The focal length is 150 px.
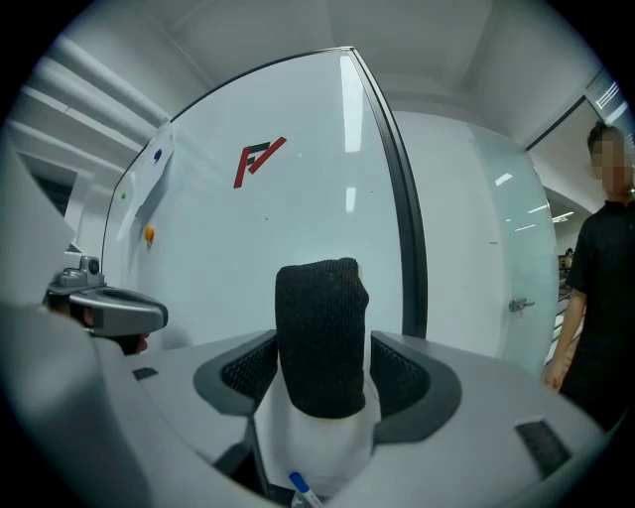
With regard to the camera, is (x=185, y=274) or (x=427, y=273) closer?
(x=427, y=273)

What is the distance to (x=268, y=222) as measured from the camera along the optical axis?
13.1 centimetres

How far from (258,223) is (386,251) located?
0.11 meters

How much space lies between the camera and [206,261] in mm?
141

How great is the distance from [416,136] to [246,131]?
0.694 feet

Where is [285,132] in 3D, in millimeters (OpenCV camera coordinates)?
(-39, -140, 140)

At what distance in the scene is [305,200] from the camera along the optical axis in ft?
0.41

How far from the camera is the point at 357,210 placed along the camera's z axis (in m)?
0.12

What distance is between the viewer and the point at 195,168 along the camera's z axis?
16.5 centimetres

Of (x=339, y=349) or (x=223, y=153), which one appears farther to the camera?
(x=223, y=153)

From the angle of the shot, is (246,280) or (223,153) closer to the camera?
(246,280)

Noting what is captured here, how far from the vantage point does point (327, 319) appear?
8.2 cm

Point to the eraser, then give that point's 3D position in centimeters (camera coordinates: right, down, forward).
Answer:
[319,336], at (0.0, 4.7, 8.0)

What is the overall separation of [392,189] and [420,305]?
0.10m

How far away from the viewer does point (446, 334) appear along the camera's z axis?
104mm

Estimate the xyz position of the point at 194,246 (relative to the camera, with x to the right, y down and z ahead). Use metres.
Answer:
(-0.147, -0.011, 0.147)

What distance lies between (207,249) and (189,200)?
0.09 m

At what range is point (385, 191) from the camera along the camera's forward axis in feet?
0.38
